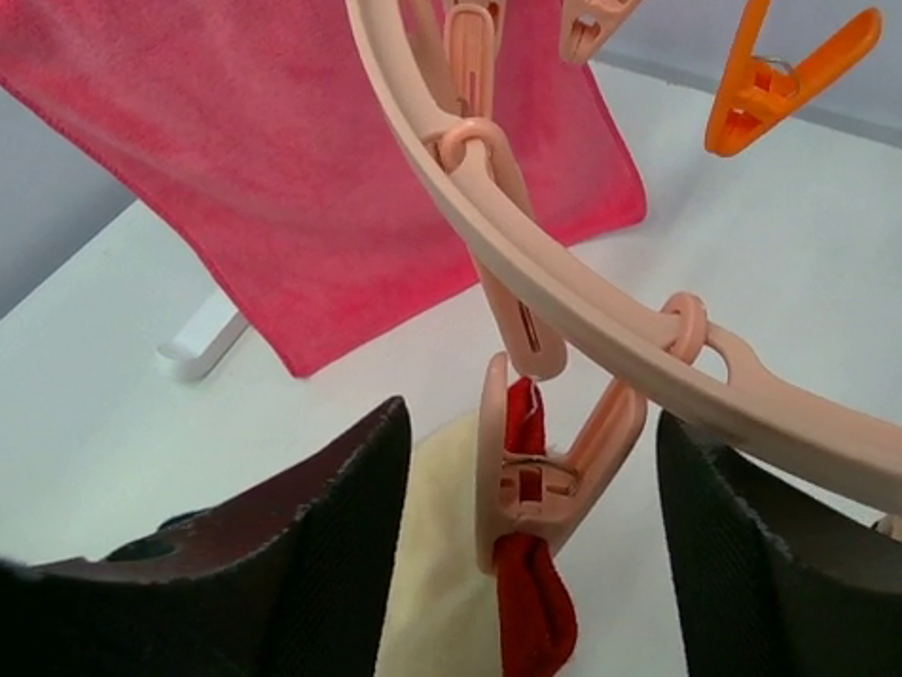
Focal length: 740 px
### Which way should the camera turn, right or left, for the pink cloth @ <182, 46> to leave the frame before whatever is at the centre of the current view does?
Right.

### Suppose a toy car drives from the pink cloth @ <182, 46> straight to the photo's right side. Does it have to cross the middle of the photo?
Yes.

